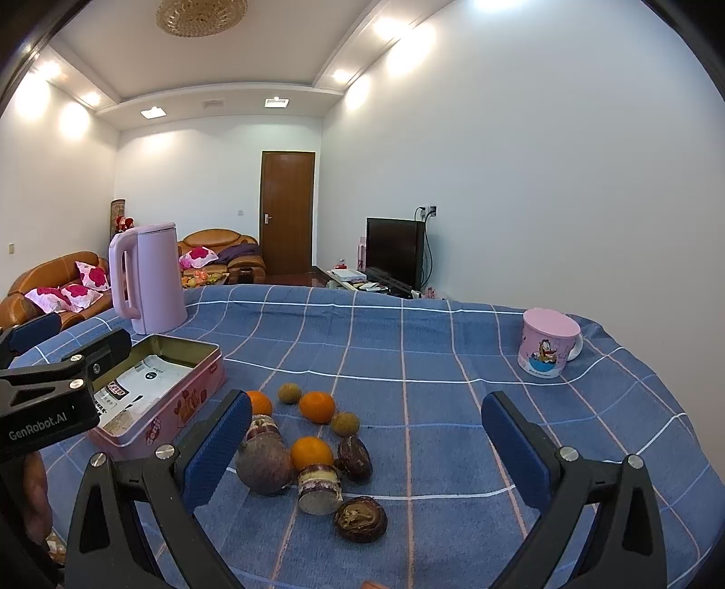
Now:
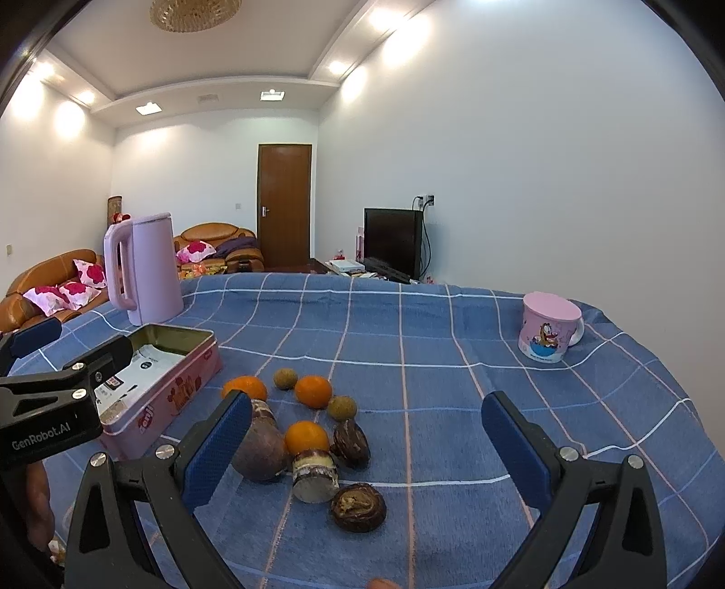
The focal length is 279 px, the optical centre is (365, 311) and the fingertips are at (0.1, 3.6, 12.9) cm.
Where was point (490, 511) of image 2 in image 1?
[486, 523]
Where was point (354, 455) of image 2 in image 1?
[357, 470]
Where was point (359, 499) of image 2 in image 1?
[362, 511]
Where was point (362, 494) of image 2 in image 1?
[365, 507]
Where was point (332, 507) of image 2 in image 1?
[336, 519]
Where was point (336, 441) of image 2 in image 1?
[340, 456]
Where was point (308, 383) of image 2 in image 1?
[312, 399]
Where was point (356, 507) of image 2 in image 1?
[359, 519]
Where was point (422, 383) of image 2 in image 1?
[422, 398]
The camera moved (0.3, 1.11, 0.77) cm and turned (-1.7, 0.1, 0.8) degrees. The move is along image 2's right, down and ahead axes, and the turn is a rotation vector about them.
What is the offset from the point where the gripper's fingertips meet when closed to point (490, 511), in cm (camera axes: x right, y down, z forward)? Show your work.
In image 1: (486, 523)
Lens distortion: too large to triangulate
Depth ≈ 15.1 cm
Right of the camera ≈ 9.3 cm
Down from the camera ≈ 14.7 cm
Offset = (right, down, depth) - fingertips = (9.3, 14.7, 15.1) - (0.1, 3.6, 12.9) = (9.2, 11.1, 2.2) cm
Between the fingers? no
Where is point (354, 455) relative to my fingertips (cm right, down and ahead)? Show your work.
In image 1: (357, 470)
Lens distortion: too large to triangulate
Depth ≈ 18.8 cm
Right of the camera ≈ -0.8 cm
Down from the camera ≈ 10.7 cm
Offset = (right, down, depth) - fingertips = (-0.8, 10.7, 18.8) - (0.1, 3.6, 12.9) = (-0.9, 7.1, 5.9) cm
Between the fingers? no
